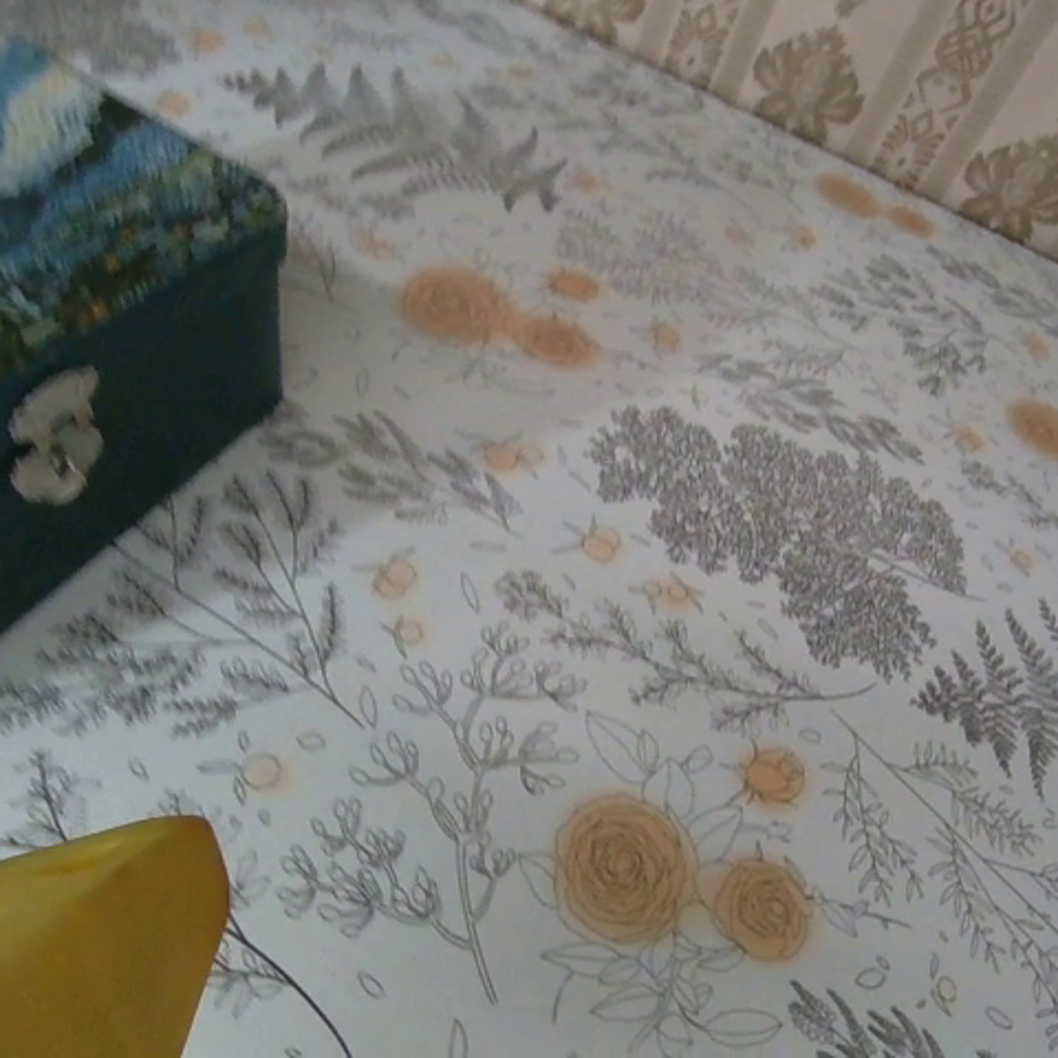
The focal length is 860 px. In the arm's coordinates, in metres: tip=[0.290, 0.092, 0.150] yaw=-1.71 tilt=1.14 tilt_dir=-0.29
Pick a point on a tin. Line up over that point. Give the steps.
Tin: at (62, 285)
Going straight down, the gripper lands at: (469, 1047)
Error right in the image ≈ -0.119 m
Error up in the image ≈ 0.135 m
Image right, in the arm's axes = (cos(yaw), sin(yaw)) = (cos(-1.71), sin(-1.71)) = (-0.139, -0.990)
Image up, in the arm's axes = (-sin(yaw), cos(yaw)) = (0.990, -0.139)
Move = error right × image right + error up × image up = -0.119 × (-0.139, -0.990) + 0.135 × (0.990, -0.139) = (0.150, 0.099) m
Goal = tip + move = (0.290, 0.092) + (0.150, 0.099) = (0.440, 0.191) m
Distance to move = √(0.150² + 0.099²) = 0.180 m
Lined up before moving (within 0.02 m)? 0.180 ≥ 0.02, so no
